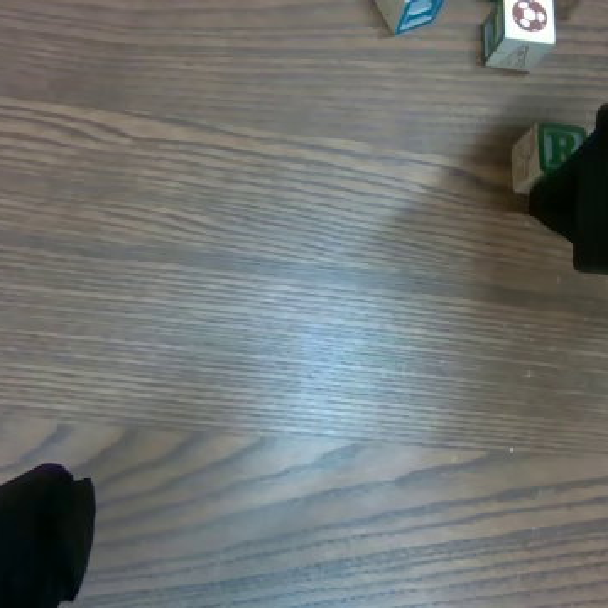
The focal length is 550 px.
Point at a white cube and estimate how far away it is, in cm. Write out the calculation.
Position in the image: (519, 26)
Opposite edges: (483, 35), (554, 35)
Size in pixels = 554 - 483 = 71 px
True size: about 4.0 cm
Depth = focal length * true size / size in pixels = 550 * 4.0 / 71 = 31.0 cm
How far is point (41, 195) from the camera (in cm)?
27.3
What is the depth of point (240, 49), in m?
0.31
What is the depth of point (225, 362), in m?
0.28
